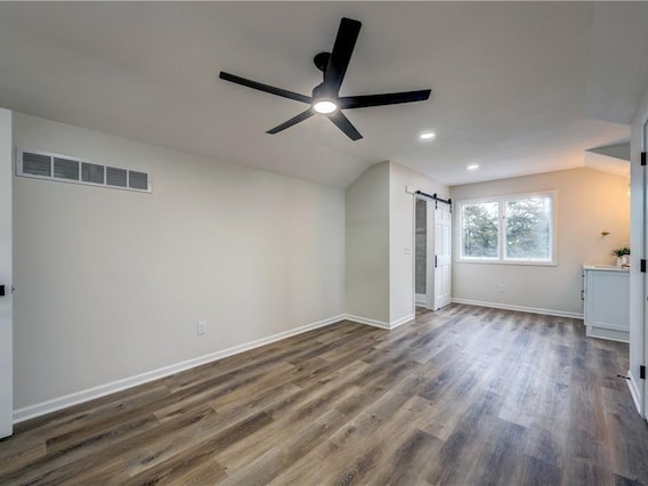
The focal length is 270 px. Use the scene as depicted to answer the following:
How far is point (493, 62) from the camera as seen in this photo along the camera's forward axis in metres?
1.97

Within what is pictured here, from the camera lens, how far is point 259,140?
3.12m

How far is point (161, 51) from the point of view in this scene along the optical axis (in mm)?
1797

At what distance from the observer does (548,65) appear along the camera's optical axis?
2.02 m

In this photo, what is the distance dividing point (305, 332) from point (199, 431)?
2278mm

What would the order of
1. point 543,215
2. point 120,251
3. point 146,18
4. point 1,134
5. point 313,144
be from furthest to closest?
1. point 543,215
2. point 313,144
3. point 120,251
4. point 1,134
5. point 146,18

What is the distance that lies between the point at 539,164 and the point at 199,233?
17.5 ft

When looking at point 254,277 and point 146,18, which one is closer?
point 146,18

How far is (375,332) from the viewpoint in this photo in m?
4.16

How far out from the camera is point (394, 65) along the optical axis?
6.53 ft

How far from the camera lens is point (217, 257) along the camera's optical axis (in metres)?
3.27

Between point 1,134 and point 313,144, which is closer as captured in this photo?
point 1,134

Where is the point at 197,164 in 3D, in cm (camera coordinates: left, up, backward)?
(145, 90, -312)

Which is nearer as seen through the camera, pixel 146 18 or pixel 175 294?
pixel 146 18

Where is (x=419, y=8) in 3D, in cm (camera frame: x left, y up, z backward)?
(-52, 129, -152)

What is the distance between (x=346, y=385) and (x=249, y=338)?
4.88ft

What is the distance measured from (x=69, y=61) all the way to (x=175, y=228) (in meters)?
1.55

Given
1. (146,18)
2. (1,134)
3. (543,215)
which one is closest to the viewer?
(146,18)

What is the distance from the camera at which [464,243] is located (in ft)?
20.3

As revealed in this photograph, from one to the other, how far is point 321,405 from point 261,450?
0.63 m

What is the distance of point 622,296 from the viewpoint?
3.82 metres

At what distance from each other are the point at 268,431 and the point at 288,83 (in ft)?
8.72

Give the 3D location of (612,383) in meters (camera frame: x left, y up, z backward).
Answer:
(-2.77, -1.36, -2.69)
